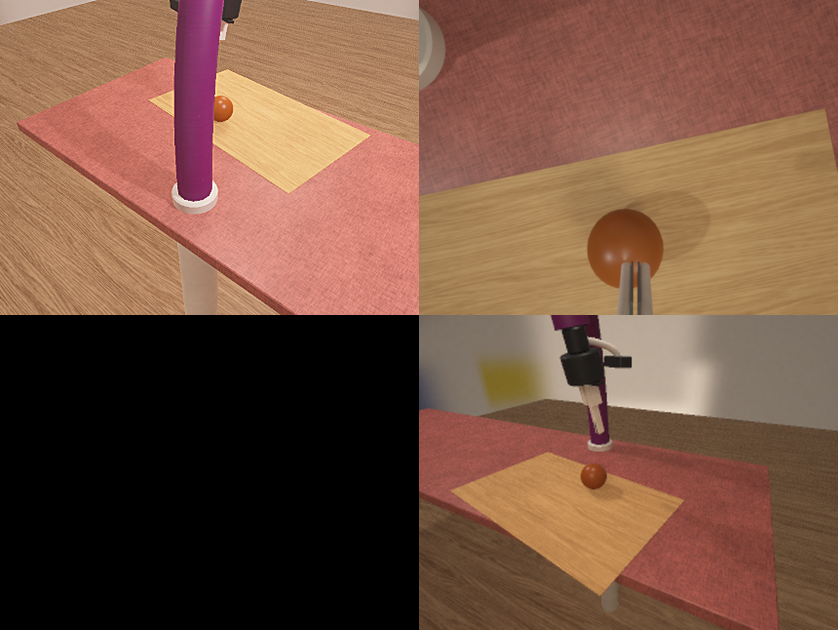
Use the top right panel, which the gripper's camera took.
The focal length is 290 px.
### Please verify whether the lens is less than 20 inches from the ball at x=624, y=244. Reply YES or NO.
YES

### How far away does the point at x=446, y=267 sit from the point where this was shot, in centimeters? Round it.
The depth is 29 centimeters.

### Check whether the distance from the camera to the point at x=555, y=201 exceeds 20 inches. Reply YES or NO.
NO

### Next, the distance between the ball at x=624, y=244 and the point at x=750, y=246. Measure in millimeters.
It's about 141 millimeters.

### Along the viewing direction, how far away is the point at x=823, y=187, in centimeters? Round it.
Around 28 centimeters.

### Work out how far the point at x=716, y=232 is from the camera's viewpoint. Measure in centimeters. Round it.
Around 28 centimeters.

